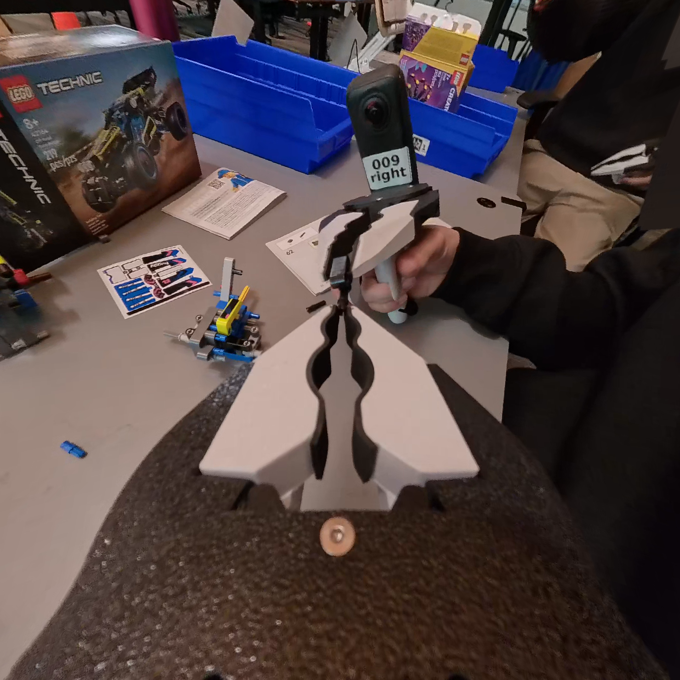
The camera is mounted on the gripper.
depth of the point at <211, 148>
48.2cm
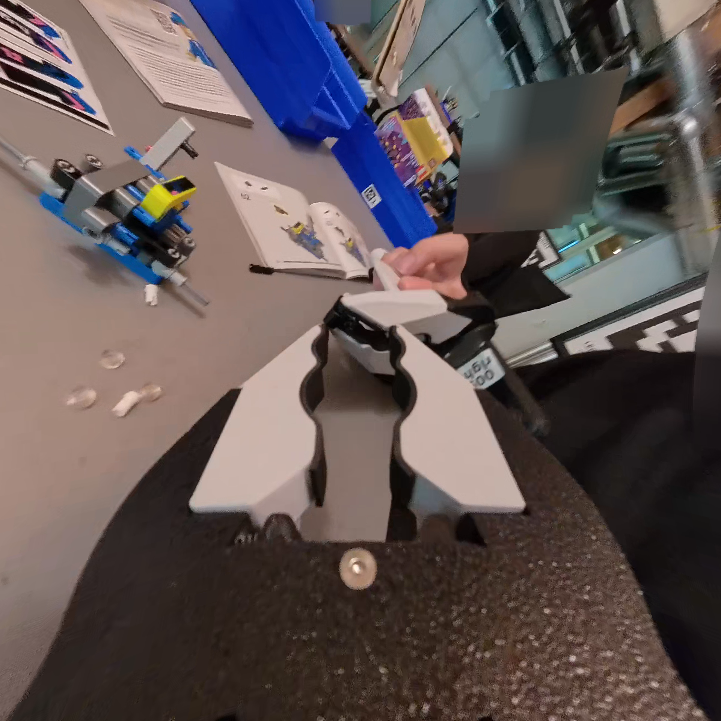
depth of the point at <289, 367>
10.4cm
